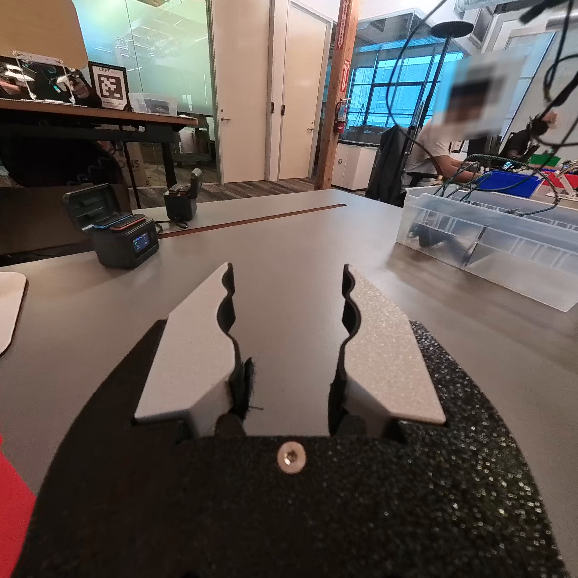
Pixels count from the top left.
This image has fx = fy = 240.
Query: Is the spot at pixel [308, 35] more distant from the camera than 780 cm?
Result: no
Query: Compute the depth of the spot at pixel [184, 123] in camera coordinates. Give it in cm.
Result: Approximately 145.1 cm.
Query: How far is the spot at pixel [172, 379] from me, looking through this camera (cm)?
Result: The depth is 6.9 cm.
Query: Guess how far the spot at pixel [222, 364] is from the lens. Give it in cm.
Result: I'd say 7.3 cm.
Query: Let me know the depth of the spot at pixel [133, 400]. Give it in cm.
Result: Its depth is about 6.4 cm.
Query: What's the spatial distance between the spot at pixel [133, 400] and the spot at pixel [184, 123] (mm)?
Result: ~1816 mm
